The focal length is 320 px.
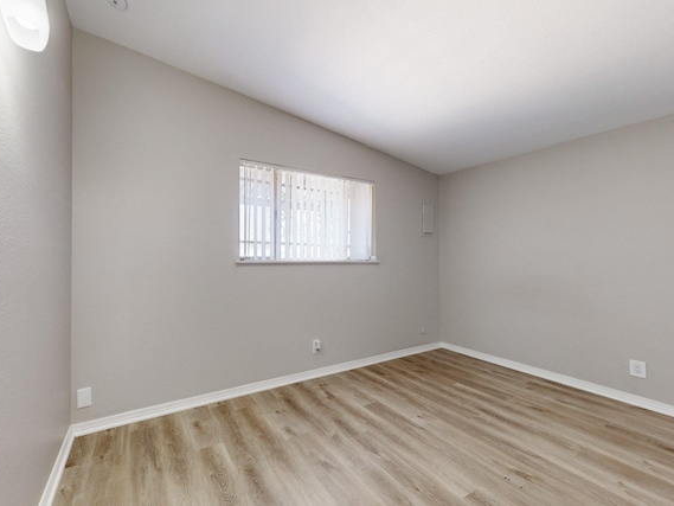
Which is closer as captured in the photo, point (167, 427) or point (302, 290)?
point (167, 427)

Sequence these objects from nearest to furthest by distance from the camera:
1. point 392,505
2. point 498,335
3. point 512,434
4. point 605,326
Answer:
point 392,505
point 512,434
point 605,326
point 498,335

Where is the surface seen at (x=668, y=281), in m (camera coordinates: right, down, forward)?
(2.56, 0.22, 2.40)

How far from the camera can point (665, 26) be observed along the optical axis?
1.61 metres

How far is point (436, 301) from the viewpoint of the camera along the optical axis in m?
4.19

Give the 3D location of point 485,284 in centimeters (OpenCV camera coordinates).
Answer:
(175, 38, 372)

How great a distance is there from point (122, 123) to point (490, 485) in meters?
3.27

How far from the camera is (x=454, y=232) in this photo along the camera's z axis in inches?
160

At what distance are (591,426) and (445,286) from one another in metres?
2.13

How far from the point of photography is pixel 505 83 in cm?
219

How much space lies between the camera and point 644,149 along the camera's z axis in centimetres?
251

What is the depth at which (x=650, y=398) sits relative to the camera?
2466mm

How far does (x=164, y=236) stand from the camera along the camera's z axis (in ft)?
8.12

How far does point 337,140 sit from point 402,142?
0.70m

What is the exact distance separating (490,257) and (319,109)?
250cm

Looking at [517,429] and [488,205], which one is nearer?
[517,429]

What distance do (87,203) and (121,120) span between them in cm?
65

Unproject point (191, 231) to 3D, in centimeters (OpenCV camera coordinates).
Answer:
(-118, -17, 258)

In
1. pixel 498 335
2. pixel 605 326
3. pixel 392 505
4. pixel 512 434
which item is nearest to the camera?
pixel 392 505

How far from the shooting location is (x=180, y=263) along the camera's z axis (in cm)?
254

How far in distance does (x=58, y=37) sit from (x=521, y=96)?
9.69 feet

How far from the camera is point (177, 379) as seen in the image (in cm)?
251

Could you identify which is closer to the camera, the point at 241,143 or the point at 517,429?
the point at 517,429
